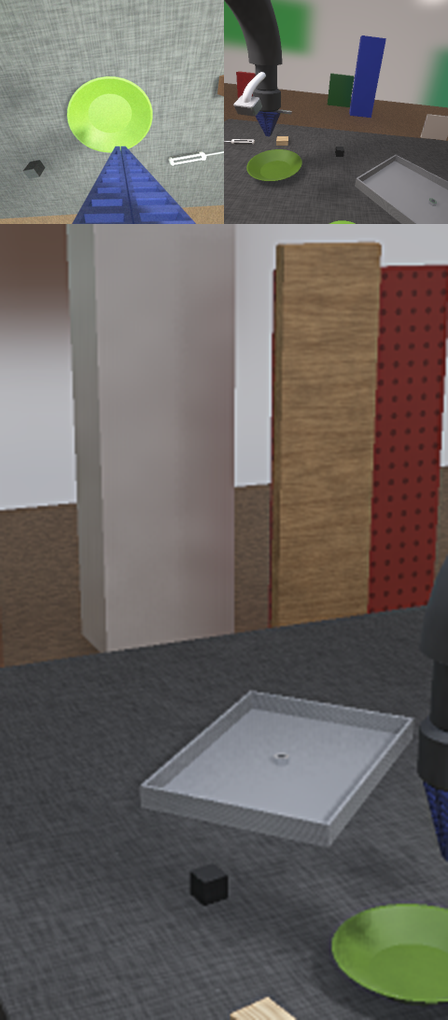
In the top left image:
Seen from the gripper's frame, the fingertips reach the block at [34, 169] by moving 16.8 centimetres to the left, 13.4 centimetres down and 9.2 centimetres forward.
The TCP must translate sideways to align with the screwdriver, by 16.3 centimetres to the right.
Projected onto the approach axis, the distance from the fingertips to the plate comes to 11.0 centimetres.
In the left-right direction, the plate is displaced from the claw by 0.9 centimetres to the left.
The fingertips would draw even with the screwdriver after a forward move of 9.4 centimetres.
